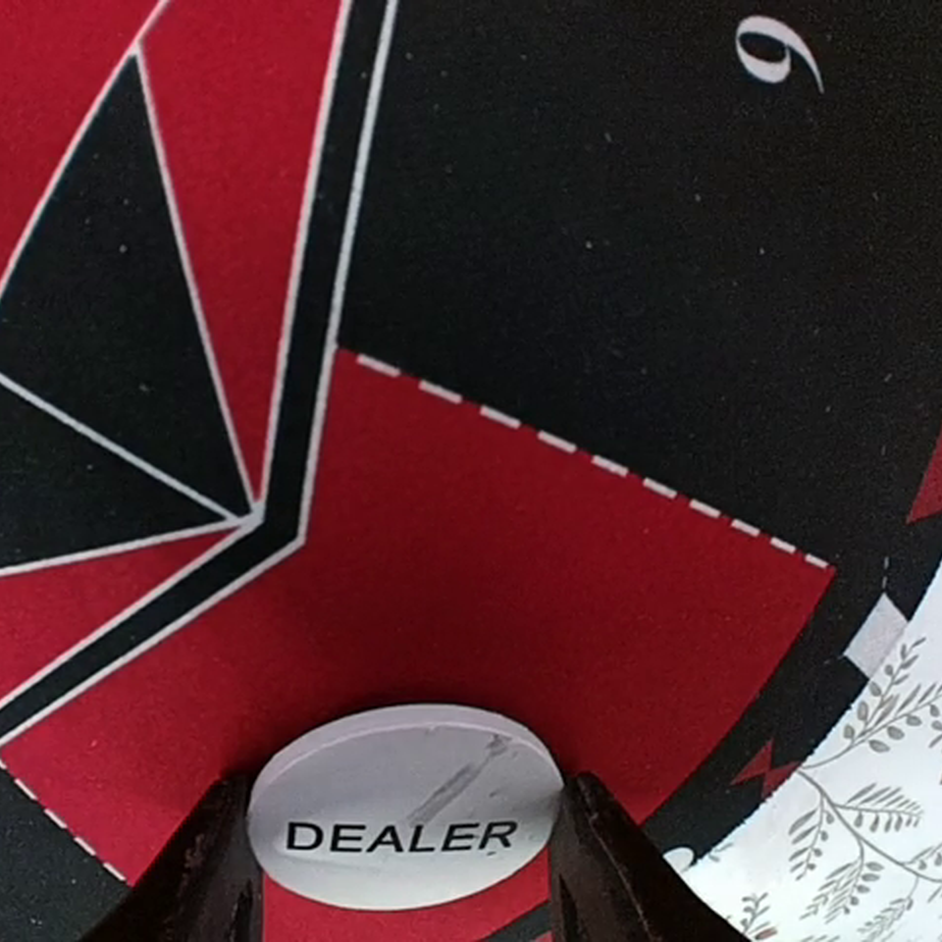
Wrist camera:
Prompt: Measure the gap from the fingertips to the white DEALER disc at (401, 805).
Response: 0.8 centimeters.

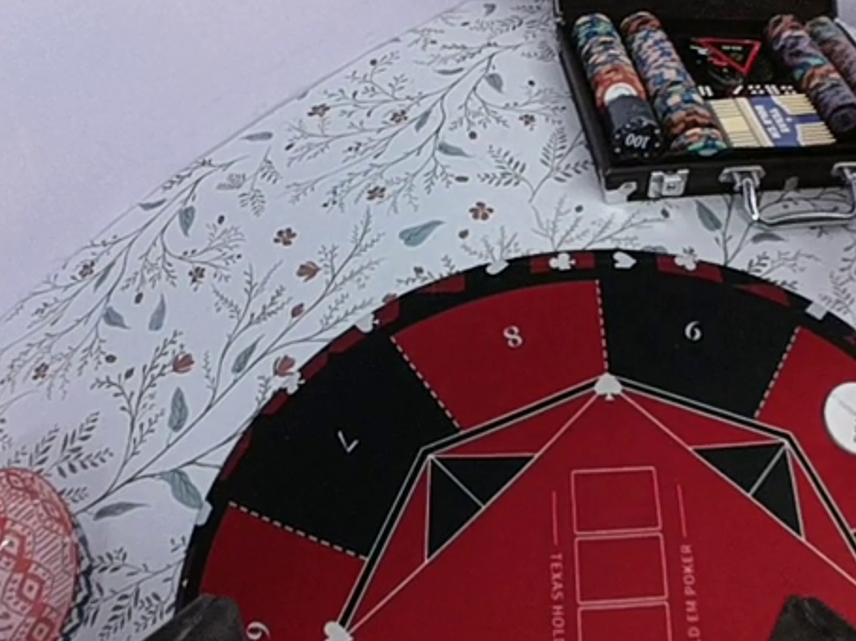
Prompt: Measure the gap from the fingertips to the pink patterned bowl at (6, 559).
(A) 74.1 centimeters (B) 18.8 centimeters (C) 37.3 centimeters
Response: (C) 37.3 centimeters

